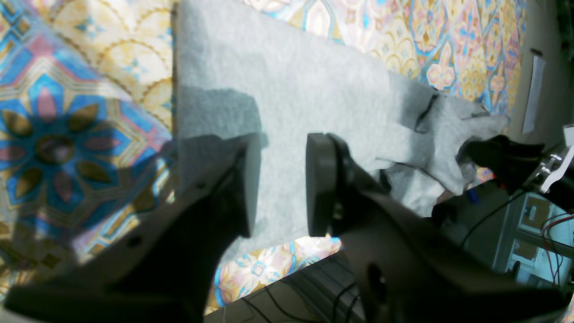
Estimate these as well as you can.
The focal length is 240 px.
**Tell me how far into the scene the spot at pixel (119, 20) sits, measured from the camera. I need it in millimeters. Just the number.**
138

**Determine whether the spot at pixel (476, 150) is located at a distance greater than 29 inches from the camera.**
no

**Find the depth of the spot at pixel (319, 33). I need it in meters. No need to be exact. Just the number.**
0.22

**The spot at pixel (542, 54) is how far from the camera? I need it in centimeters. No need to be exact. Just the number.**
70

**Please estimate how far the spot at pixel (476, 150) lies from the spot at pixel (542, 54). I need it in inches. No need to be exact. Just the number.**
23

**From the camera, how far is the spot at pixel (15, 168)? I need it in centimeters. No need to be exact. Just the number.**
13

